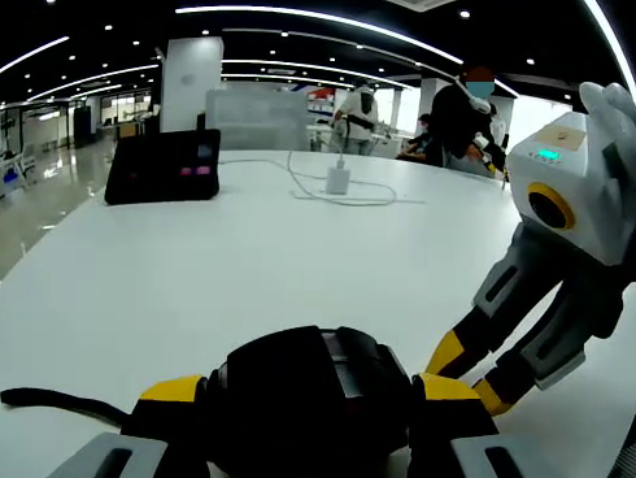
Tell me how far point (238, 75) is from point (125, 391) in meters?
6.285

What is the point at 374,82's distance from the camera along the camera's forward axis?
5315 millimetres

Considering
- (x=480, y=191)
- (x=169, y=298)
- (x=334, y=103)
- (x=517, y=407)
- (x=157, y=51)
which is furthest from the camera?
(x=334, y=103)

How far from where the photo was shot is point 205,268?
27.0cm

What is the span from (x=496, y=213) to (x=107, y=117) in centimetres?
650.4

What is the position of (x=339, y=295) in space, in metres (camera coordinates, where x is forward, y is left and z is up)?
(0.256, -0.020, -0.053)

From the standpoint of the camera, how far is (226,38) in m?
3.790

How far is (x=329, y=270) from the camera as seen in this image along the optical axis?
294 millimetres

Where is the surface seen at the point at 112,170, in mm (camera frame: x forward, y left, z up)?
(419, 404, 140)

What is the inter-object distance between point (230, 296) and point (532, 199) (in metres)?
0.237

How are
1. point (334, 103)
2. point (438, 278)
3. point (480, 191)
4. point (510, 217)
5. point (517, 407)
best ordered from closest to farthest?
1. point (517, 407)
2. point (438, 278)
3. point (510, 217)
4. point (480, 191)
5. point (334, 103)

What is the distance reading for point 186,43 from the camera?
3.162 m

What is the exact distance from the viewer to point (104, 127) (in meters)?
3.790

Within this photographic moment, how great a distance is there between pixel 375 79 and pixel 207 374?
6.435m

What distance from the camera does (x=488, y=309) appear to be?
13.8cm

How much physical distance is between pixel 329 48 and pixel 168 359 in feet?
19.631

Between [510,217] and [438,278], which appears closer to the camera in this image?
[438,278]

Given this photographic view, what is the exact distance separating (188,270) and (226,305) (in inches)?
2.85

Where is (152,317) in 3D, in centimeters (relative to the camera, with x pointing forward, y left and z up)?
(19.4, 13.9, -6.4)

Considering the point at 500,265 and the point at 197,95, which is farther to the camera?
the point at 197,95

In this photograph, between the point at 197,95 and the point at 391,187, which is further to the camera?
the point at 197,95

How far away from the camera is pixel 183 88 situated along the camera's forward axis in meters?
3.485

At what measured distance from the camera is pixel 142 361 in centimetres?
15.2
